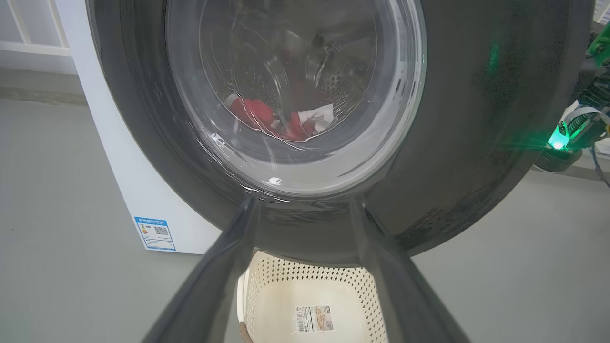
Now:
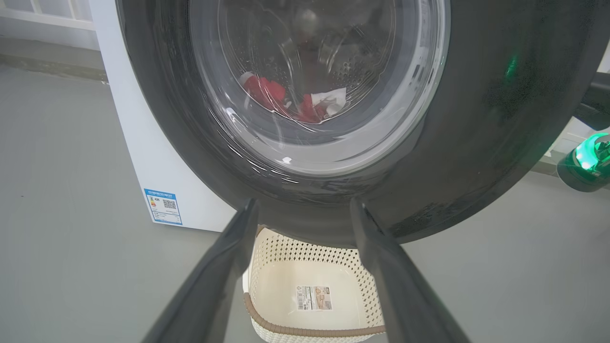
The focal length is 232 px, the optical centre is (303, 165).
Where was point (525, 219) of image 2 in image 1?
[526, 219]
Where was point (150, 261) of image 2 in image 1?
[144, 290]
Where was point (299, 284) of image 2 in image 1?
[298, 305]
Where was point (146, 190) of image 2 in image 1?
[136, 218]
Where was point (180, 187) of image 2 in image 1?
[171, 214]
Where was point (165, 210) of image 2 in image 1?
[157, 237]
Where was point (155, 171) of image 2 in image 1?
[144, 198]
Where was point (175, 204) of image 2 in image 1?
[166, 230]
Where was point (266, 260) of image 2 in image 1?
[263, 282]
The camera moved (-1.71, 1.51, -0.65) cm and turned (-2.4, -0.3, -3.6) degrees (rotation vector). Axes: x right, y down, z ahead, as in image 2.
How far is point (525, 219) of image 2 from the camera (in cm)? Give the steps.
Same point in image 1: (526, 219)
Lens distortion: too large to triangulate
Estimated depth ~ 83.9 cm
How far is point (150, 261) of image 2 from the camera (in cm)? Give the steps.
Same point in image 1: (144, 290)
Lens distortion: small
Without the rotation = (144, 290) rotated by (2.4, 0.3, 3.6) degrees = (142, 267)
Shift in x = 142 - 150 = -8 px, too small to triangulate
Estimated depth ~ 51.4 cm
